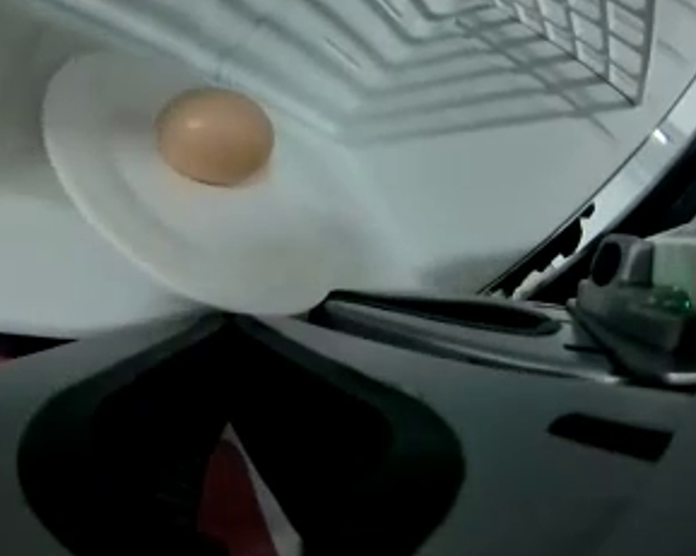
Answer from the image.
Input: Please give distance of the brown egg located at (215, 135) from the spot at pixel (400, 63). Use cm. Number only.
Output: 27.0
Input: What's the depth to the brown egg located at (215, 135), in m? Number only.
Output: 0.123
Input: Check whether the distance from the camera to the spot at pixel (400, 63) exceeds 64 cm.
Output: no
